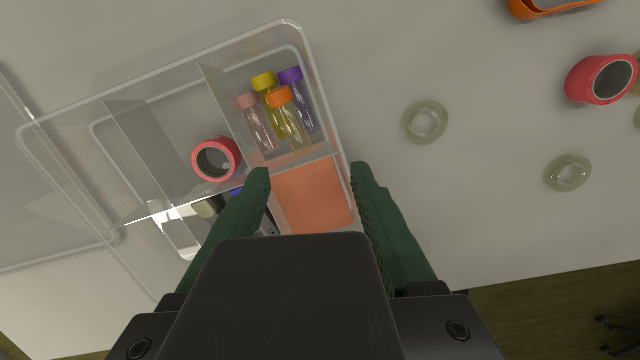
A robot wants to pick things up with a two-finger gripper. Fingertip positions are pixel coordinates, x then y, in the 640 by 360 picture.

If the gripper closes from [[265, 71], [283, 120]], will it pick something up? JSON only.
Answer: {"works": true}

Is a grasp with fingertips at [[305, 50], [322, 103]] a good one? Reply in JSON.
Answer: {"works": false, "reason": "misses"}

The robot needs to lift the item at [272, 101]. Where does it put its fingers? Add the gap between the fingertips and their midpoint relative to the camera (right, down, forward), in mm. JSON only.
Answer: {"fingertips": [[273, 76], [290, 112]], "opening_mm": 35, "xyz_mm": [-36, -81, 239]}

